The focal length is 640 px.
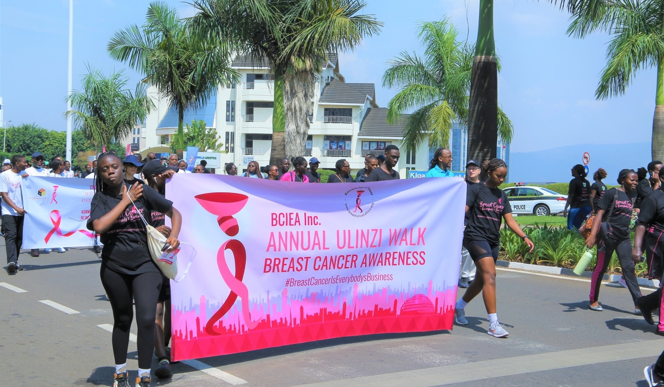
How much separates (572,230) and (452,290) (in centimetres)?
697

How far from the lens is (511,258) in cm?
1181

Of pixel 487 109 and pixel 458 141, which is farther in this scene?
pixel 458 141

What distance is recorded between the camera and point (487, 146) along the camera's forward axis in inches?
506

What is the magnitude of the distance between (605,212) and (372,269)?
339 centimetres

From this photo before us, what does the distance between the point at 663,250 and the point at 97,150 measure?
31633 mm

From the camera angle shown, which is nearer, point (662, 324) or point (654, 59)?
point (662, 324)

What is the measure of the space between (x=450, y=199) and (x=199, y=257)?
273cm

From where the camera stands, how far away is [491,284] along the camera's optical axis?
6246mm

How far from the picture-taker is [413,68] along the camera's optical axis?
2855 cm

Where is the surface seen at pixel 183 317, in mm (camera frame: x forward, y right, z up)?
(5039, -1178, -985)

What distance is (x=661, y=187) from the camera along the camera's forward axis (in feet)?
25.0

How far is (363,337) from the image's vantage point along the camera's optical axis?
21.2ft

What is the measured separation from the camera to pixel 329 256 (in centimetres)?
591

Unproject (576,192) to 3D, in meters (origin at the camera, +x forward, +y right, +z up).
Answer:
(13.30, 5.11, 0.02)

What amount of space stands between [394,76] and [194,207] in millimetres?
24270

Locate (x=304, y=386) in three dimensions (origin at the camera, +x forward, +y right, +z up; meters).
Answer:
(4.83, -0.21, -1.47)

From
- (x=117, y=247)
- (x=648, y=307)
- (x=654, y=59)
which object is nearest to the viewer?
(x=117, y=247)

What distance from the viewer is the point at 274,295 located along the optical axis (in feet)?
18.3

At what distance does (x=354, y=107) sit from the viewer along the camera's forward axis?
58.8m

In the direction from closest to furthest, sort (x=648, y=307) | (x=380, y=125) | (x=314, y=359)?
(x=314, y=359) → (x=648, y=307) → (x=380, y=125)

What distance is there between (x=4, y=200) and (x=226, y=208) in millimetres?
7037
